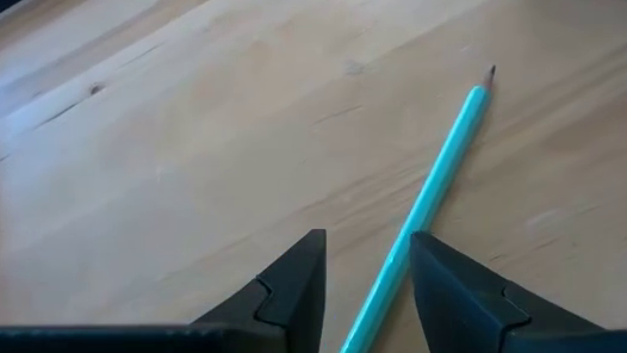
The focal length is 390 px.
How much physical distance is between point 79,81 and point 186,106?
3.07 inches

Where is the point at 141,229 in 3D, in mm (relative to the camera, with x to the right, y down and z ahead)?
(-72, 22, 167)

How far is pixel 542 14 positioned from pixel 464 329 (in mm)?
130

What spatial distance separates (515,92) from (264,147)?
99 mm

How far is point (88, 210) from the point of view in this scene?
181 mm

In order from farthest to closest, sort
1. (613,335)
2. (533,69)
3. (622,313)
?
(533,69) → (622,313) → (613,335)

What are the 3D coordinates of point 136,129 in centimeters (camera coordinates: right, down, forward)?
(-8.4, -2.2, 19.1)

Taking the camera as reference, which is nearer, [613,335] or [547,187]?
[613,335]

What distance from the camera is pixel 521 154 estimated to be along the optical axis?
0.126 m

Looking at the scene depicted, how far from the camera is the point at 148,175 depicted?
17.7 cm

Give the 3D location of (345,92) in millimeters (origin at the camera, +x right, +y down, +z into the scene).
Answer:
(13, -34, 159)

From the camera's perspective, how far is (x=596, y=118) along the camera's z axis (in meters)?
0.122

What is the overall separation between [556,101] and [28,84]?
270 mm

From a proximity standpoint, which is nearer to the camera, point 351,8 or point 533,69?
point 533,69

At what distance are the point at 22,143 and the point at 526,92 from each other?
0.803 ft

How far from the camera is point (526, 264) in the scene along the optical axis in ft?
0.373

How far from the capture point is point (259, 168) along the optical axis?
159 mm

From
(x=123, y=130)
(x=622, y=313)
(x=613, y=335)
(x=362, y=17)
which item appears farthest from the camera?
(x=123, y=130)

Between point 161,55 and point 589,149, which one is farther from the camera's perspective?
point 161,55

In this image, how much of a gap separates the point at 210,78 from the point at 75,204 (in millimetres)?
86

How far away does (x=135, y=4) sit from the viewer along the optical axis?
228mm

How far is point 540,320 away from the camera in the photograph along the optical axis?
0.057 metres

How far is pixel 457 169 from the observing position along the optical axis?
13.2 cm
